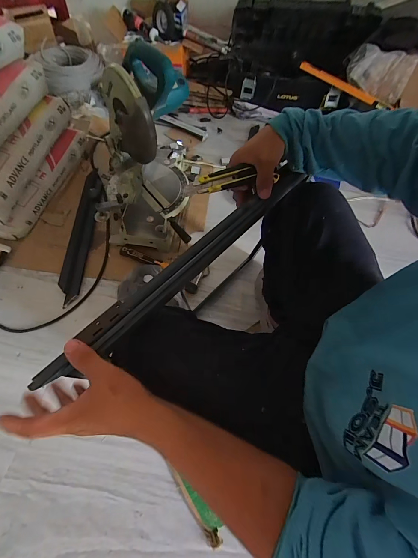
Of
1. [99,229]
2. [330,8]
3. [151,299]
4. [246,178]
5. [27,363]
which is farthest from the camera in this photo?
[330,8]

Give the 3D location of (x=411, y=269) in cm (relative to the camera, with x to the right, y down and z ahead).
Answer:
(23.8, -1.4, 33.5)

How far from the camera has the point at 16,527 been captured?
61.9 cm

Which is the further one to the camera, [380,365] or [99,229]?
[99,229]

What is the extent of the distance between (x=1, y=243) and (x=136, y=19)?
1.358 metres

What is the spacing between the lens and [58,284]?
85.3 centimetres

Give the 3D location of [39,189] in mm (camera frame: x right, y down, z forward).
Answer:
(-634, -337, 948)

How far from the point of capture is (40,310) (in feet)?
2.734

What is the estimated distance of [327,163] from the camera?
42.9 centimetres

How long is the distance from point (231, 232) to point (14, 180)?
0.827 meters

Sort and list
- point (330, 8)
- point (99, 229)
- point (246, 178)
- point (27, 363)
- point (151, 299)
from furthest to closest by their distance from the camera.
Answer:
point (330, 8), point (99, 229), point (27, 363), point (246, 178), point (151, 299)

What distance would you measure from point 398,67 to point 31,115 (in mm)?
1510

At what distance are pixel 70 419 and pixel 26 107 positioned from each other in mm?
1028

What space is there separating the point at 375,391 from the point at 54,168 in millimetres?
1175

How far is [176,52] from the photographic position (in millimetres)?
1269

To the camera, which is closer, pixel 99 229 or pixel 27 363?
pixel 27 363

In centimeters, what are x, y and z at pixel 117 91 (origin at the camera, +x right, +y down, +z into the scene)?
(-25.7, -52.0, 69.6)

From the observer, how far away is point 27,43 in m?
1.377

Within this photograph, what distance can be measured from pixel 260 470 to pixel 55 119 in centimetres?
119.5

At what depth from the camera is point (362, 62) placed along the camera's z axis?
1.170 metres

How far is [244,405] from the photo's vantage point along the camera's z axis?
14.31 inches

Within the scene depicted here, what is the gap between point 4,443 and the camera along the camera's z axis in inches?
26.80

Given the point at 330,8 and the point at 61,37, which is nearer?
the point at 330,8
